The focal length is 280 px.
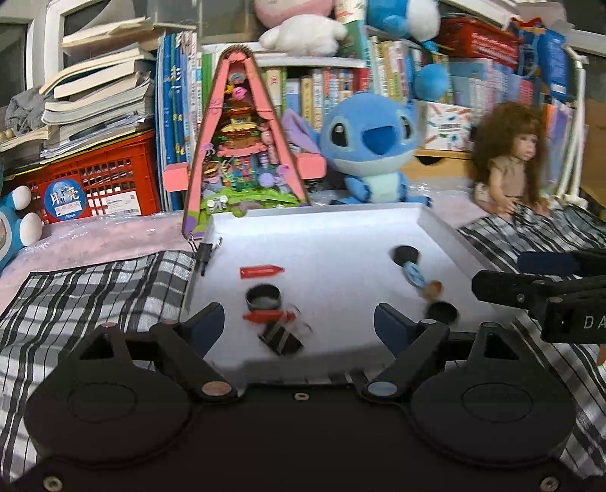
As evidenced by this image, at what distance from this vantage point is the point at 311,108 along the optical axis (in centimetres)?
45.6

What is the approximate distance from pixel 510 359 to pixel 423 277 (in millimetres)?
221

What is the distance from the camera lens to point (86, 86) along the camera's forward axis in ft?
0.92

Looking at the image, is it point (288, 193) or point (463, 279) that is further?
point (288, 193)

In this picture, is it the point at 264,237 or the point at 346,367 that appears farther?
the point at 264,237

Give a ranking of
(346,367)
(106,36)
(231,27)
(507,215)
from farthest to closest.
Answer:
(231,27) → (507,215) → (106,36) → (346,367)

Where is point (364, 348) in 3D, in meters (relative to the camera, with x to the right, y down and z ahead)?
(0.051, 0.088, 0.211)

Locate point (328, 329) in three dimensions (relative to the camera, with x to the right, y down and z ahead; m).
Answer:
(0.023, 0.077, 0.231)

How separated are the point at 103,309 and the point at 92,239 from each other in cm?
17.0

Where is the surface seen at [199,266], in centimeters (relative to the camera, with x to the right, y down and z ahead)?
(-10.3, 2.9, 27.4)

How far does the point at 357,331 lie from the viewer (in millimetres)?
229

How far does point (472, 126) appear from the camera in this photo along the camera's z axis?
1.584ft

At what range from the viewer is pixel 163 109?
14.36 inches

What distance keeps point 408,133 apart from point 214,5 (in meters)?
0.59

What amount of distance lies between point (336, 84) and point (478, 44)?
1.218 ft

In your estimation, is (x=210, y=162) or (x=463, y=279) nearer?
(x=463, y=279)

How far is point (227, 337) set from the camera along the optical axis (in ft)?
0.72

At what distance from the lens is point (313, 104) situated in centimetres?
45.2

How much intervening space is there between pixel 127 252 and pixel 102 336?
295mm

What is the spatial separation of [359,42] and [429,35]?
0.20m

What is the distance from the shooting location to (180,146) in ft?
1.31

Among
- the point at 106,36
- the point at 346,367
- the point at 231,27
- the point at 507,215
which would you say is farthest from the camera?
the point at 231,27

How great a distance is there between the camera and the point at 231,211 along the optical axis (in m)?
0.36
